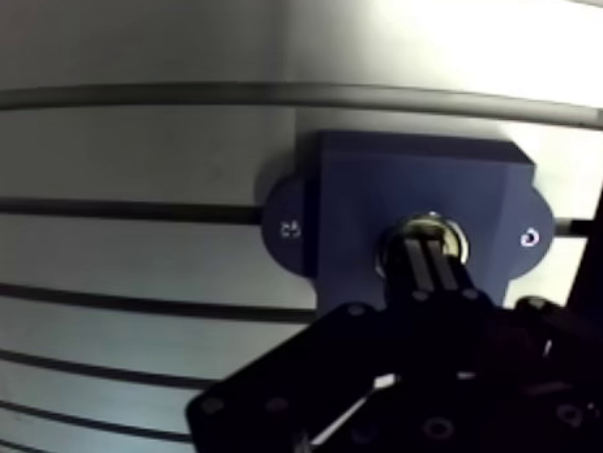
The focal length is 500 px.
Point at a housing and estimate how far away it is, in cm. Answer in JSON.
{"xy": [422, 171], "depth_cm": 16.5}
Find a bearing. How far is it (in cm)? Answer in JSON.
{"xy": [461, 242], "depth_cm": 17.6}
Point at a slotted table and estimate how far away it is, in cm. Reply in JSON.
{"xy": [108, 145], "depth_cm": 18.6}
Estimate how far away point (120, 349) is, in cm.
23.5
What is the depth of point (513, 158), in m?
0.168
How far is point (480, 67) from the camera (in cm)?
17.2
